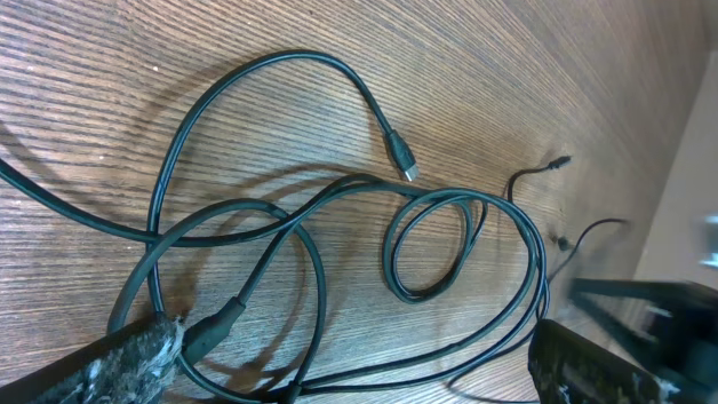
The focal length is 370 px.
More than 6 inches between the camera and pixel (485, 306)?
yep
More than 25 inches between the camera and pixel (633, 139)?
nope
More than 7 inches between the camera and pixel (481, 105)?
yep
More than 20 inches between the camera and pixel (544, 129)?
nope
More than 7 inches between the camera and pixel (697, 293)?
yep
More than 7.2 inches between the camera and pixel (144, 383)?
nope
